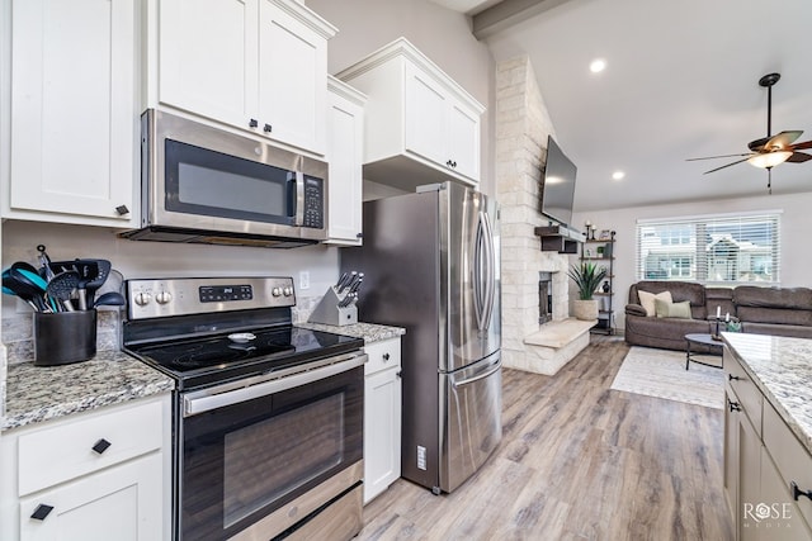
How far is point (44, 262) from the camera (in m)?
1.233
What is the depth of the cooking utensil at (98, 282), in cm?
123.4
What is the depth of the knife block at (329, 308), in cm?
205.3
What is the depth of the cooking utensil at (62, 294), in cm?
118.7
